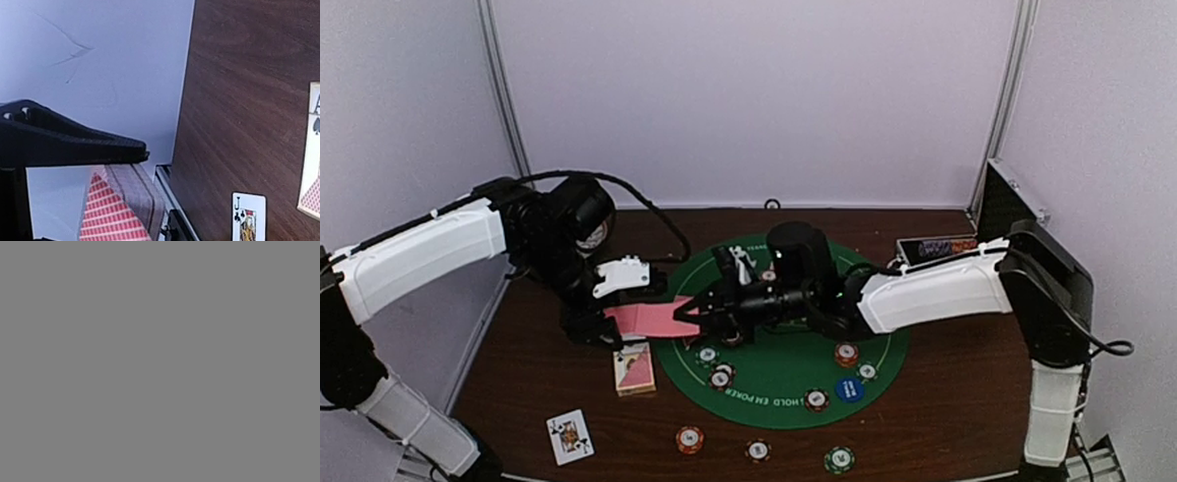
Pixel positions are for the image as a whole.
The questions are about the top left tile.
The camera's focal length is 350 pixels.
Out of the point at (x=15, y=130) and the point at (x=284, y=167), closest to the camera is the point at (x=15, y=130).
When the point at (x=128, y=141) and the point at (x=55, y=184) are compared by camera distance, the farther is the point at (x=55, y=184).
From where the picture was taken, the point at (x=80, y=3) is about 49.4 centimetres away.
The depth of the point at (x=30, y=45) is 50.3 centimetres.
